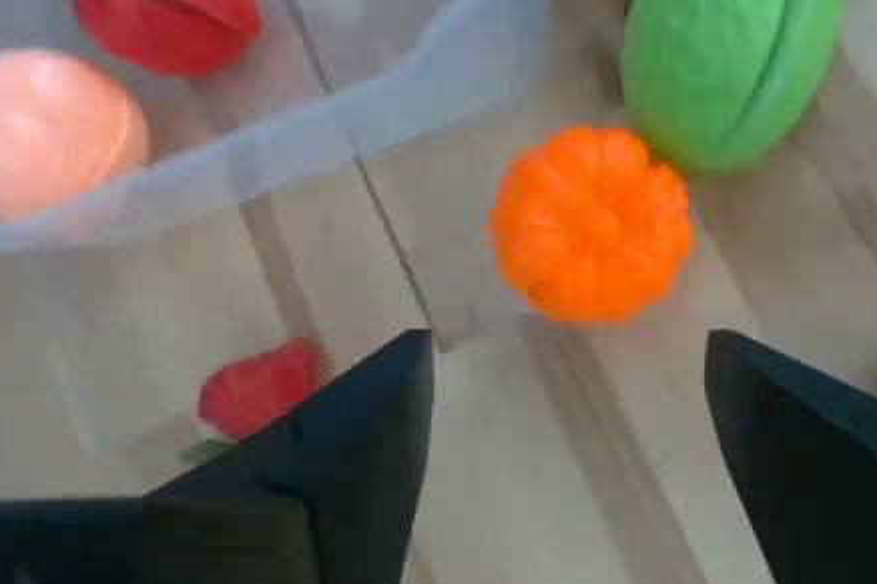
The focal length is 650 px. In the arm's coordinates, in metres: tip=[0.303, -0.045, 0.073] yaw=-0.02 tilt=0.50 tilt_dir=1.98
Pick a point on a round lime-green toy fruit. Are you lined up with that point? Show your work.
Round lime-green toy fruit: at (735, 9)
Spot straight below the gripper: (626, 338)
Offset right in the image ≈ 0.029 m
Offset up in the image ≈ 0.077 m
Image right, in the arm's axes = (cos(yaw), sin(yaw)) = (cos(-0.02), sin(-0.02)) = (1.000, -0.020)
Image up, in the arm's axes = (-sin(yaw), cos(yaw)) = (0.020, 1.000)
Move = offset right * image right + offset up * image up = 0.029 * (1.000, -0.020) + 0.077 * (0.020, 1.000) = (0.031, 0.076) m
Target = tip + move = (0.303, -0.045) + (0.031, 0.076) = (0.334, 0.031) m
Length of the move = sqrt(0.031^2 + 0.076^2) = 0.082 m
Lined up (within 0.02 m)? 0.082 >= 0.02, so no
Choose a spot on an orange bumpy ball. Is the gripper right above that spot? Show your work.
Orange bumpy ball: at (593, 225)
Spot straight below the gripper: (626, 338)
Offset right in the image ≈ -0.005 m
Offset up in the image ≈ 0.029 m
Image right, in the arm's axes = (cos(yaw), sin(yaw)) = (cos(-0.02), sin(-0.02)) = (1.000, -0.020)
Image up, in the arm's axes = (-sin(yaw), cos(yaw)) = (0.020, 1.000)
Move = offset right * image right + offset up * image up = -0.005 * (1.000, -0.020) + 0.029 * (0.020, 1.000) = (-0.004, 0.029) m
Target = tip + move = (0.303, -0.045) + (-0.004, 0.029) = (0.299, -0.016) m
Length of the move = sqrt((-0.004)^2 + 0.029^2) = 0.029 m
Lined up (within 0.02 m)? 0.029 >= 0.02, so no
